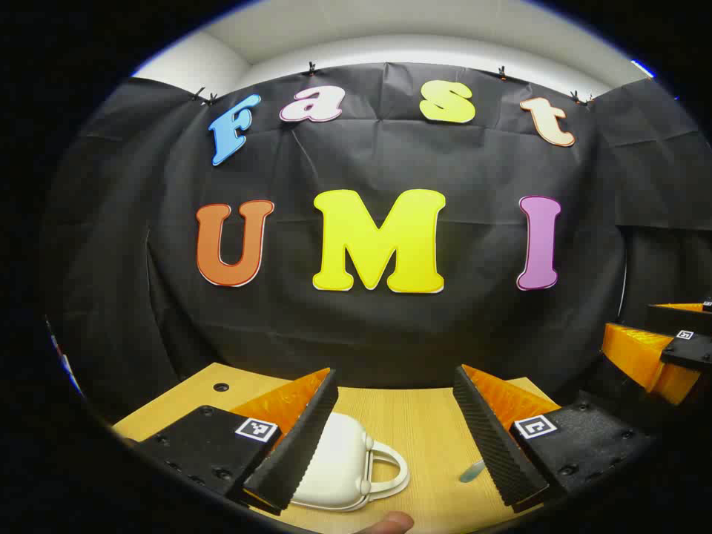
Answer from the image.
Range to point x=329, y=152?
around 23.8 inches
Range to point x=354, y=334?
around 23.4 inches
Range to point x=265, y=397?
around 3.7 inches
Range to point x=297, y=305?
around 24.2 inches
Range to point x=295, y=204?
around 24.3 inches
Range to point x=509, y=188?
around 21.0 inches
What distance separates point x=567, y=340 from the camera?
around 19.3 inches
